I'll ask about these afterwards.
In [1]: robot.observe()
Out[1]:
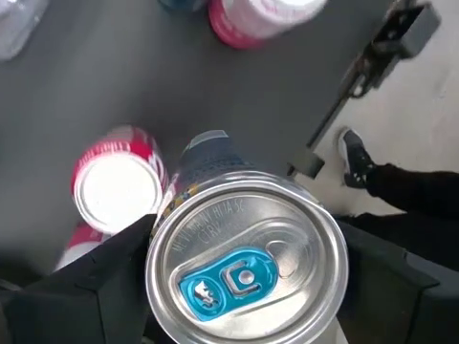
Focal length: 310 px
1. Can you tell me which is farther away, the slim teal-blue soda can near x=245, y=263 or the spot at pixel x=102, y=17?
The spot at pixel x=102, y=17.
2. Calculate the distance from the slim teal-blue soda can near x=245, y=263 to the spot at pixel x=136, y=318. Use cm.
About 3.4 centimetres.
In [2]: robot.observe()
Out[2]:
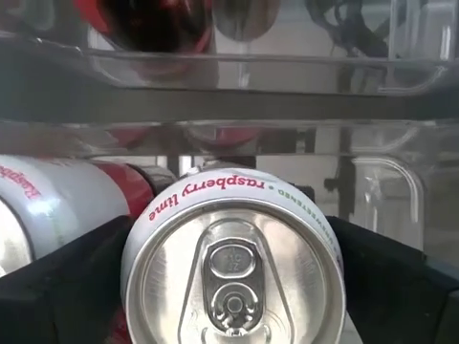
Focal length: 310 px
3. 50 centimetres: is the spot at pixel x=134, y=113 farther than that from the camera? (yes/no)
No.
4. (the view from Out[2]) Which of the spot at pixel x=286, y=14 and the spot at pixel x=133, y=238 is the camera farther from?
The spot at pixel x=286, y=14.
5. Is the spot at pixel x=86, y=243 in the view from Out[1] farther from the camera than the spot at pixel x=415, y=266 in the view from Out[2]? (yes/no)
Yes.
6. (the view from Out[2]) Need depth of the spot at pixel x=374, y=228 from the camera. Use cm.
About 19.8 centimetres.
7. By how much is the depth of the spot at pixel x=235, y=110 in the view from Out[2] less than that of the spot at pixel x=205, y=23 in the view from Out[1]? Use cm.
9.8 centimetres.
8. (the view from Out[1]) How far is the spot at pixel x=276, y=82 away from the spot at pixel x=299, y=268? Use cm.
About 27.7 centimetres.
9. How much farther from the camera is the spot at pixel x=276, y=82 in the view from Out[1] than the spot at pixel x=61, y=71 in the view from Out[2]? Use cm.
12.8 centimetres.
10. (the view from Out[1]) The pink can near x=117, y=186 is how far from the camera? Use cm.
About 18.6 centimetres.
